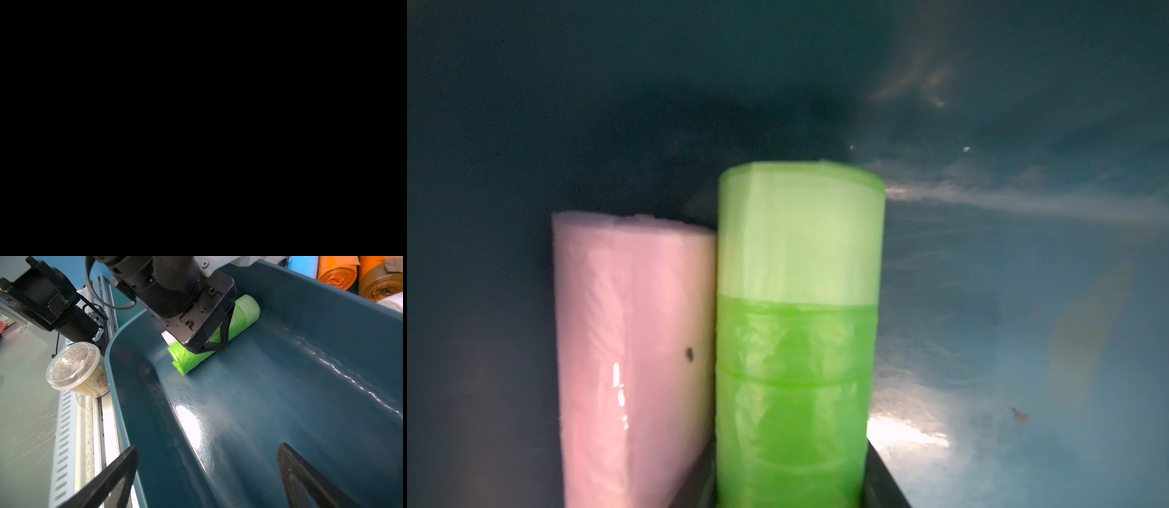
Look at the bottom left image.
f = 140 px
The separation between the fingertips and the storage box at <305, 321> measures 19.7 cm.
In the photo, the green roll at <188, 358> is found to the left of the gripper.
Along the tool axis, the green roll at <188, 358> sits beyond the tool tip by 13.3 cm.
